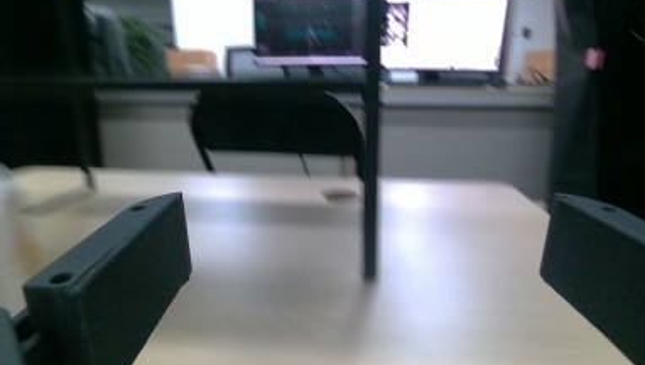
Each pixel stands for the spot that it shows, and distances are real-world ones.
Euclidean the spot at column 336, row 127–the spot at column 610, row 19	37.0 inches.
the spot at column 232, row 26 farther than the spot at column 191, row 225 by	138.7 inches.
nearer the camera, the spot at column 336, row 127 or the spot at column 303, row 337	The spot at column 303, row 337.
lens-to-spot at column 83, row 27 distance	51.7 inches.
